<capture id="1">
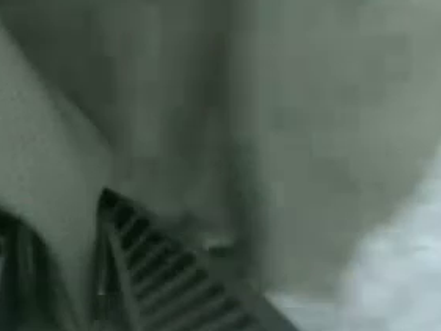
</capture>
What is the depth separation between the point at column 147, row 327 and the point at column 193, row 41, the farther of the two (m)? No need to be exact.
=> ~0.08 m
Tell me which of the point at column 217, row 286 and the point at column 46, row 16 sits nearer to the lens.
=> the point at column 217, row 286
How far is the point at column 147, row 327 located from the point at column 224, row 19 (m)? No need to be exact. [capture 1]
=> ~0.10 m
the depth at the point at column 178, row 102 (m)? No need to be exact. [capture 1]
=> ~0.18 m
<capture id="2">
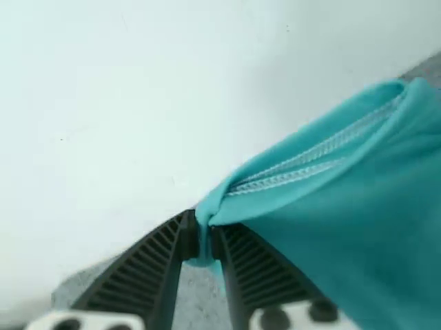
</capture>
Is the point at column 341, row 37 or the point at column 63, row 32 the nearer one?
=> the point at column 63, row 32
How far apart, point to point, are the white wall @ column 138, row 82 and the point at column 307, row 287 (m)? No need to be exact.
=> ~0.25 m
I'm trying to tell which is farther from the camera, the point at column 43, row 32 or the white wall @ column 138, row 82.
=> the white wall @ column 138, row 82
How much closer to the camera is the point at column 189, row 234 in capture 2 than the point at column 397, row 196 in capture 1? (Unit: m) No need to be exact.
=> 0.08 m
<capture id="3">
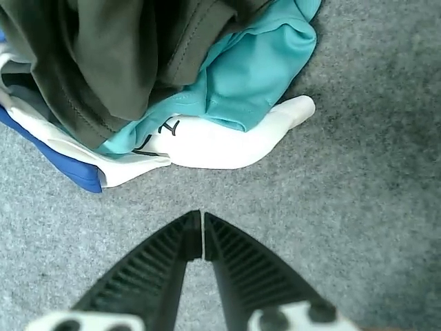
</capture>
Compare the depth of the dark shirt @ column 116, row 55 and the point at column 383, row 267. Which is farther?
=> the point at column 383, row 267
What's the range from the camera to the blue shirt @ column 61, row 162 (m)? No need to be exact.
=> ~0.26 m
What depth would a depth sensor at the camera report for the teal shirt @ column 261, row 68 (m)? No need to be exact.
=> ~0.21 m
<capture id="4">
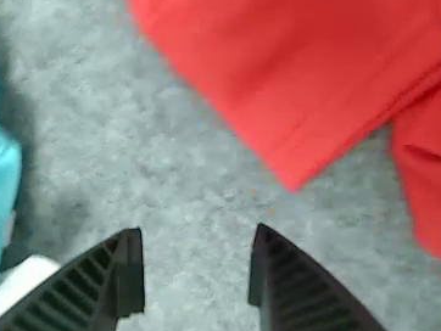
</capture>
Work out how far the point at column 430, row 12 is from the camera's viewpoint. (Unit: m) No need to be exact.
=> ~0.19 m
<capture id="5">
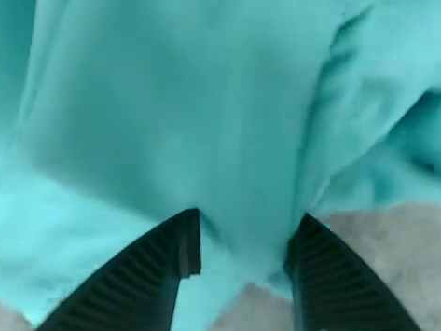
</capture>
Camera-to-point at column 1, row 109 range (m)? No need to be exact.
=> ~0.14 m
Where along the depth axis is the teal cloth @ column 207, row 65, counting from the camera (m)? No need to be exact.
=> ~0.12 m
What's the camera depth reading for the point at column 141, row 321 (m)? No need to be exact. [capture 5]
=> ~0.09 m
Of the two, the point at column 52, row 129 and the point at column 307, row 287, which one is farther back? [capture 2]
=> the point at column 52, row 129
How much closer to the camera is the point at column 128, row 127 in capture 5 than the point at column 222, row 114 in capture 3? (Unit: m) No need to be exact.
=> 0.07 m
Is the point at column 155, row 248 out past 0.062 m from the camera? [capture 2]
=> yes
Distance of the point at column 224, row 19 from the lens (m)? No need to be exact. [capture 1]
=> ~0.18 m
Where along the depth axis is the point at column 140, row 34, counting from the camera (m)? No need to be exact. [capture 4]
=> ~0.22 m
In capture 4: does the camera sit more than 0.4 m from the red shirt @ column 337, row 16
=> no
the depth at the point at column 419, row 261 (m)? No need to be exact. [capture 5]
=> ~0.17 m
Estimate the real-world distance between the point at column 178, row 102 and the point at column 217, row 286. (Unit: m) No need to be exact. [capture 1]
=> ~0.08 m
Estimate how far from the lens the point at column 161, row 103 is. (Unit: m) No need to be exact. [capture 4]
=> ~0.22 m
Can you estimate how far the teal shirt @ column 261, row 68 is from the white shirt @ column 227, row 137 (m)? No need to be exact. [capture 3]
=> ~0.05 m
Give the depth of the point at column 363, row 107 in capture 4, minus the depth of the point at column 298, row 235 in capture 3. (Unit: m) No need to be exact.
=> -0.04 m
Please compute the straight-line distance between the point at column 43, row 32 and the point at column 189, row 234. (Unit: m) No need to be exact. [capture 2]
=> ~0.21 m
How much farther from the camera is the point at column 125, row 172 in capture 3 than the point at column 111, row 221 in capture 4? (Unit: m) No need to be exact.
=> 0.05 m
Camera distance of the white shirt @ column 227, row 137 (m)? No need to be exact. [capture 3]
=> ~0.21 m
